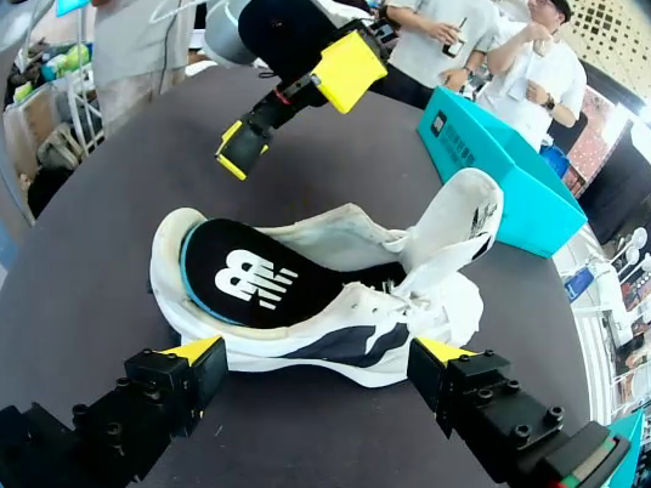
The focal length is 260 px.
Prompt: Work out how far pixel [363, 341] is from pixel [153, 259].
A: 5.2 in
B: 2.6 in
Response: A

Prompt: Which of these is closer to the viewer: pixel [273, 237] or pixel [187, 261]?
A: pixel [273, 237]
B: pixel [187, 261]
Response: B

Prompt: How far into the scene is pixel [405, 271], counting from the camera?
A: 12.0 in
B: 6.7 in
Response: B

Prompt: Under 3 in from the camera, pixel [442, 234]?
A: Yes
B: No
Response: B

